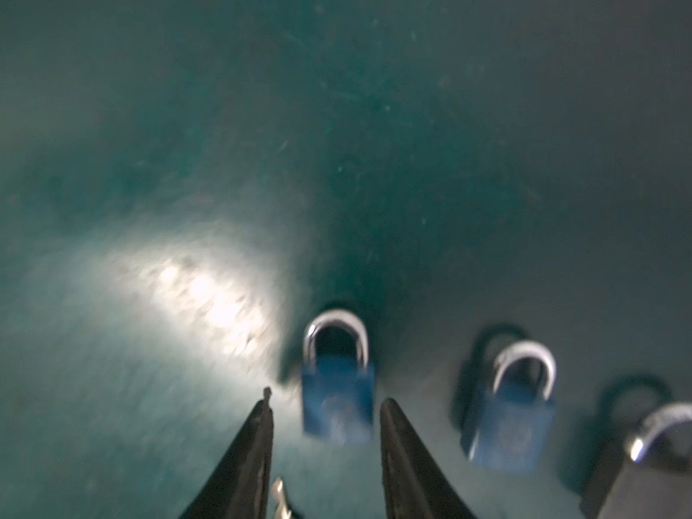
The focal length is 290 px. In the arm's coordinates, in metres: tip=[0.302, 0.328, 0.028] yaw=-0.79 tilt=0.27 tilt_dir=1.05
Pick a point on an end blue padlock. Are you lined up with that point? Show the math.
End blue padlock: pixel (336, 400)
Going straight down, the gripper lands at: (323, 416)
Gap right in the image ≈ 0.005 m
Gap up in the image ≈ 0.006 m
Image right, in the arm's axes = (cos(yaw), sin(yaw)) = (cos(-0.79), sin(-0.79)) = (0.704, -0.710)
Image up, in the arm's axes = (-sin(yaw), cos(yaw)) = (0.710, 0.704)
Move = gap right × image right + gap up × image up = 0.005 × (0.704, -0.710) + 0.006 × (0.710, 0.704) = (0.008, 0.001) m
Goal = tip + move = (0.302, 0.328) + (0.008, 0.001) = (0.310, 0.329) m
Length of the move = √(0.008² + 0.001²) = 0.008 m
Lined up (within 0.02 m)? 0.008 < 0.02, so yes
